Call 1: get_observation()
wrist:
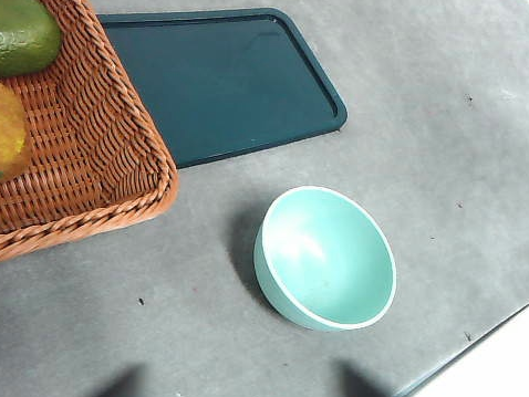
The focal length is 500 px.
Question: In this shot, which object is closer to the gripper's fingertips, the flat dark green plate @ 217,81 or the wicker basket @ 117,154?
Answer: the wicker basket

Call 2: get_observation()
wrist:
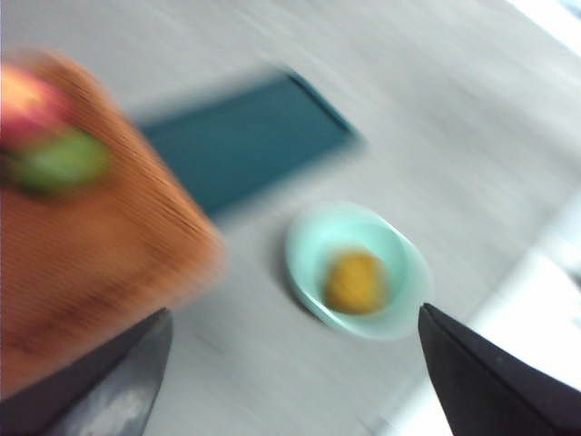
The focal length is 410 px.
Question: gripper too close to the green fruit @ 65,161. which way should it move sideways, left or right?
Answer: right

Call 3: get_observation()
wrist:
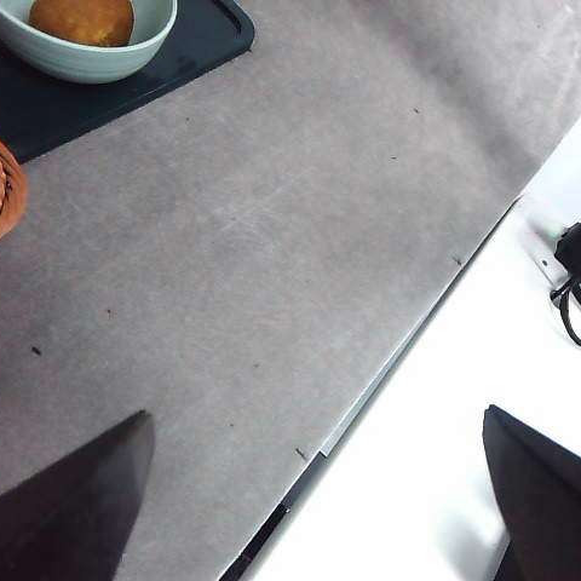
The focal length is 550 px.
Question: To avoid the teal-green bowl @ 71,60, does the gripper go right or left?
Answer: right

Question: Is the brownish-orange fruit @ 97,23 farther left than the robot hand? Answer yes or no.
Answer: yes

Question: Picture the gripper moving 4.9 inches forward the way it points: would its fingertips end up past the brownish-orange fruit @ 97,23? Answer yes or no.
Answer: no

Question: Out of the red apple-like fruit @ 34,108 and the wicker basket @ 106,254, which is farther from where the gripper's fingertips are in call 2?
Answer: the red apple-like fruit

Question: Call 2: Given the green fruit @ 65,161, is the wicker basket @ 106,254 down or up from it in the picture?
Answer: down

